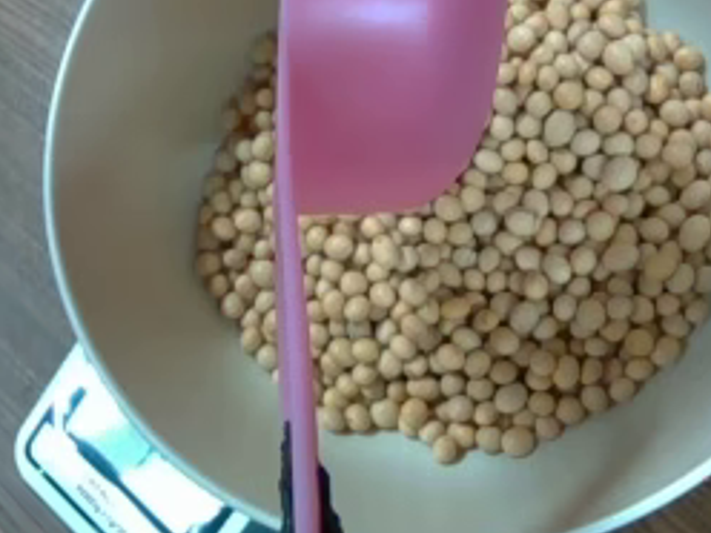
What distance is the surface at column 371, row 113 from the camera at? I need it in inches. About 4.5 in
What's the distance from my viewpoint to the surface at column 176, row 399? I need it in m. About 0.200 m
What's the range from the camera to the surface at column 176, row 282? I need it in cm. About 23.1 cm
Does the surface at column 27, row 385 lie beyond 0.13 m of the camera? Yes
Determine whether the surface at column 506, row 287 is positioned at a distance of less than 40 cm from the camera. Yes
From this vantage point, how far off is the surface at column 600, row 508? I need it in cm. About 16.8 cm
